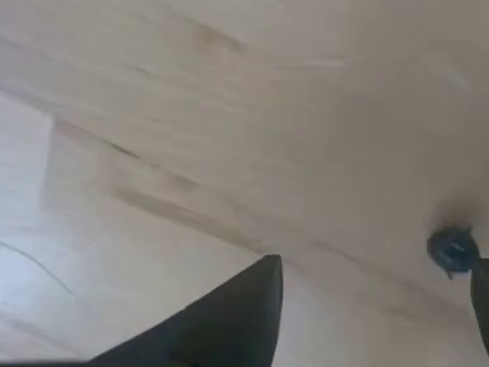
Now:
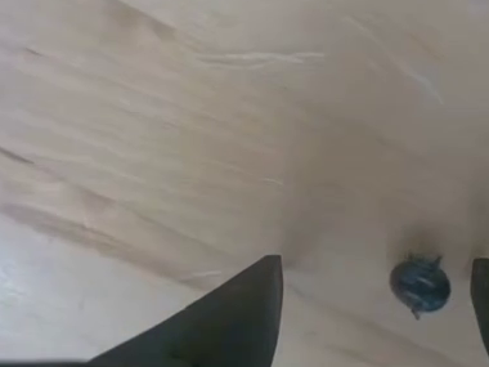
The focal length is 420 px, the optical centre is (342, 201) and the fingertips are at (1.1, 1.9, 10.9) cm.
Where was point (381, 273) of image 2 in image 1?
[420, 240]
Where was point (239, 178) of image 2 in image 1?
[299, 162]
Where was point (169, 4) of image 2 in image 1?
[242, 25]
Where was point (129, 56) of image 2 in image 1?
[211, 67]
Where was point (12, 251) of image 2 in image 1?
[122, 227]
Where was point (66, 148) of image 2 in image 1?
[163, 143]
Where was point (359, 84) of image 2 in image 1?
[396, 82]
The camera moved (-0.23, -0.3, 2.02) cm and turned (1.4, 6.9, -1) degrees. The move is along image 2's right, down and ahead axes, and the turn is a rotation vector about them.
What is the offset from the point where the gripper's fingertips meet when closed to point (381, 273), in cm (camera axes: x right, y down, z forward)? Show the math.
In image 1: (420, 240)
Lens distortion: small
Without the rotation = (420, 240) rotated by (-1.4, -6.9, 1) degrees = (368, 251)
Shift in y = 251 - 273 = -22 px
Pixels from centre = 251 - 201 = 50 px
Depth = (focal length * move down - pixels from centre * move ahead) / shift = (420 * (-0.3) - 50 * 2.02) / (-22) = (-126 - 101) / (-22) = -227 / (-22) = 10.3 cm
Right of the camera = (x - centre x) * depth / focal length = (381 - 342) * 10.3 / 420 = 1.0 cm
Down from the camera = (y - centre y) * depth / focal length = (273 - 201) * 10.3 / 420 = 1.8 cm
Offset = (right, down, depth) - fingertips = (1.0, 1.8, 10.3) - (1.1, 1.9, 10.9) = (-0.1, -0.1, -0.6) cm
Between the fingers? yes
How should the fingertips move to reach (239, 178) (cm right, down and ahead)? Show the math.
In image 1: (299, 162)
Lens distortion: small, but there's too little parallax to triangulate reliably
Depth by eye ~ 10.1 cm
Right of the camera = (x - centre x) * depth / focal length = (239 - 342) * 10.1 / 420 = -2.5 cm
Down from the camera = (y - centre y) * depth / focal length = (178 - 201) * 10.1 / 420 = -0.6 cm
Offset = (right, down, depth) - fingertips = (-2.5, -0.6, 10.1) - (1.1, 1.9, 10.9) = (-3.6, -2.5, -0.8) cm
Between the fingers? no
